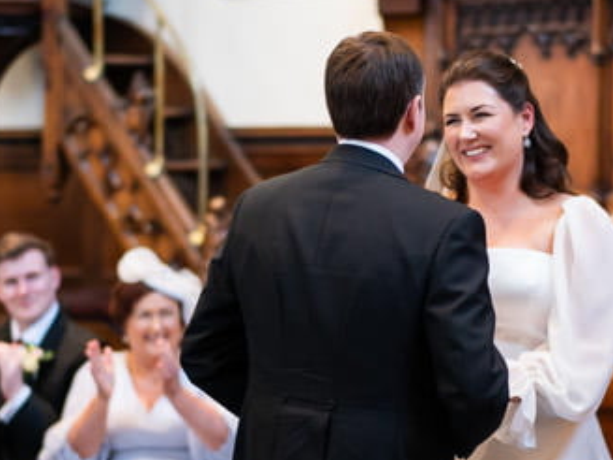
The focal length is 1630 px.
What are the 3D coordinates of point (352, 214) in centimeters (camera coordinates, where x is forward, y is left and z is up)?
(299, -8, 3)

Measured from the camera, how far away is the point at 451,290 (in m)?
2.92

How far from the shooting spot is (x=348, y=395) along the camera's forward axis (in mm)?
2989

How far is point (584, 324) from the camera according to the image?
144 inches

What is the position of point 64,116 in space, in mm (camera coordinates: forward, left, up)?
(8419, 1247, 582)

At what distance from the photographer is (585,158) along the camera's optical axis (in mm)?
7616

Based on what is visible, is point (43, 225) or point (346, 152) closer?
point (346, 152)

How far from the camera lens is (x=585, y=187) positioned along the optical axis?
7.59 meters

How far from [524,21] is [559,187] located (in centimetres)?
406

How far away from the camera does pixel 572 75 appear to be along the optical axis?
7677mm

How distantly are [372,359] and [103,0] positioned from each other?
6.47 m

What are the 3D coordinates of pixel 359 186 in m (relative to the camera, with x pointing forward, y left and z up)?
(3.01, -0.10, 0.08)

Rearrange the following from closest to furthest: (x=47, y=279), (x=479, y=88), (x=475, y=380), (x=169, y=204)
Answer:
1. (x=475, y=380)
2. (x=479, y=88)
3. (x=47, y=279)
4. (x=169, y=204)

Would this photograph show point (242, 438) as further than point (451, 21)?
No

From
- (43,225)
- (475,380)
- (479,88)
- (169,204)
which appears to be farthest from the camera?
(43,225)

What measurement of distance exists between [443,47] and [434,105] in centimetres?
31

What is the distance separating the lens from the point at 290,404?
9.97 feet

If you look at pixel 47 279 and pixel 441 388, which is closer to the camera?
pixel 441 388

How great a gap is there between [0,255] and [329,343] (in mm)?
2621

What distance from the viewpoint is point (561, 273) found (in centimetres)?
366

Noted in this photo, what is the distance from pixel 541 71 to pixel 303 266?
494 cm

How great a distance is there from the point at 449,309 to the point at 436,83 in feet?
16.9

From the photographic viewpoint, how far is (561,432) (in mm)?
3701
